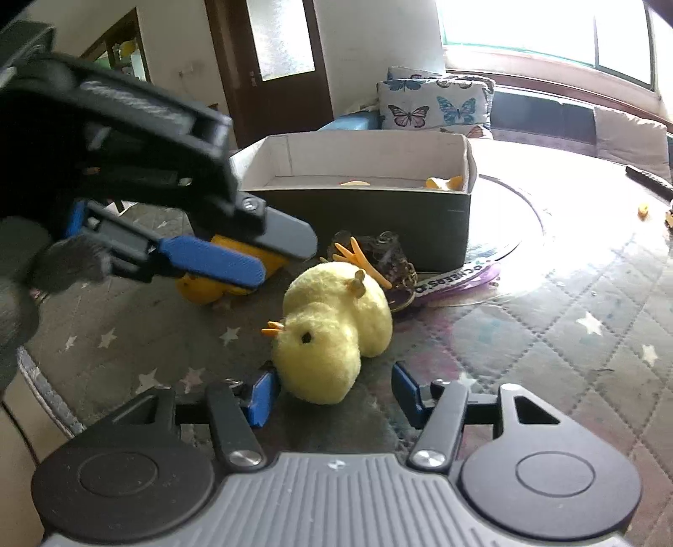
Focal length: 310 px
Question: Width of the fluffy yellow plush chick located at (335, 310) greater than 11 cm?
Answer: nope

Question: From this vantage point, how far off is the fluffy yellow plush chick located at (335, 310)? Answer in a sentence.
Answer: In this image, the depth of the fluffy yellow plush chick located at (335, 310) is roughly 13.5 cm.

